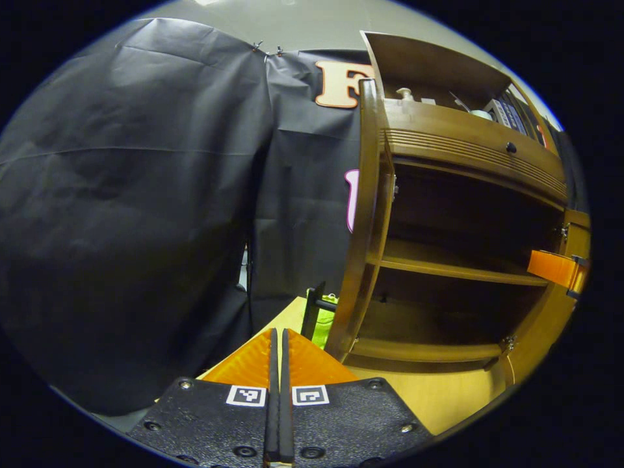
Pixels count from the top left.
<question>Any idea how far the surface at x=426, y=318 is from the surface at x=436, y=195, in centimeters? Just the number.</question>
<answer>45.8</answer>
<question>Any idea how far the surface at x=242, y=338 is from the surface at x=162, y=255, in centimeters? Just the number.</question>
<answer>54.8</answer>
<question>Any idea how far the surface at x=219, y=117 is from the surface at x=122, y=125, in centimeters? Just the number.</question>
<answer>25.8</answer>
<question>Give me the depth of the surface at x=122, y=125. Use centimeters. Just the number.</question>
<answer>20.8</answer>
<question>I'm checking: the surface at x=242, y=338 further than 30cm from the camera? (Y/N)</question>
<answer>Y.</answer>
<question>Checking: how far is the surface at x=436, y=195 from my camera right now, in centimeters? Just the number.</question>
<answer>56.4</answer>
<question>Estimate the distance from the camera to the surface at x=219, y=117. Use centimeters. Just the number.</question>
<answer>41.6</answer>
